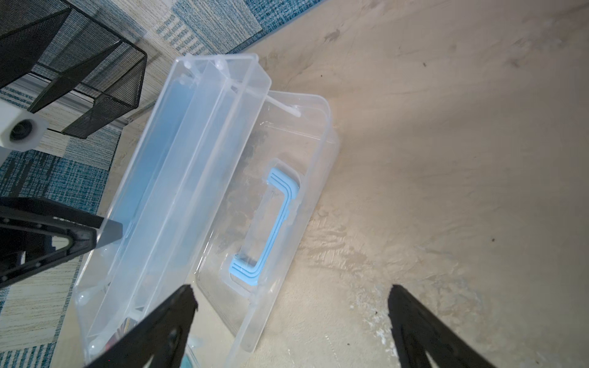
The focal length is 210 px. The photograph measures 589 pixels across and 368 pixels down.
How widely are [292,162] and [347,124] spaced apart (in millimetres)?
77

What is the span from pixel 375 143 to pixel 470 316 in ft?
0.476

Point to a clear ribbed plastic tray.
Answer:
[197, 166]

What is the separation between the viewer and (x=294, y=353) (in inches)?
7.84

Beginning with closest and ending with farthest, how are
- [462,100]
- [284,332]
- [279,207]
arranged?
[462,100]
[284,332]
[279,207]

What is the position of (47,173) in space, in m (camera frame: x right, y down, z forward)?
(-0.687, -0.021, 0.584)

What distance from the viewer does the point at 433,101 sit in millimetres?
190

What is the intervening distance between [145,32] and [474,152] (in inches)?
22.72

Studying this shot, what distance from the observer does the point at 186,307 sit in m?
0.089

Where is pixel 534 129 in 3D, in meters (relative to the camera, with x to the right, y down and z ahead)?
(0.175, -0.035, 0.149)

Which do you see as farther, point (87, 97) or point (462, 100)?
point (87, 97)

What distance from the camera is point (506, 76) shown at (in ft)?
0.544

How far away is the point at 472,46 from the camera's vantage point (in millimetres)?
185

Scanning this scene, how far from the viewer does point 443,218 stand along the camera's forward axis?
0.164 meters

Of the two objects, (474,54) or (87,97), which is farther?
(87,97)

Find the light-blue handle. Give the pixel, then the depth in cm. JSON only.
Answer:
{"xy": [280, 226], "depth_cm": 24.0}

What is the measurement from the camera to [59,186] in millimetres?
600

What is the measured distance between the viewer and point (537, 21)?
164mm

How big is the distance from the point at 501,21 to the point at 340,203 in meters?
0.202
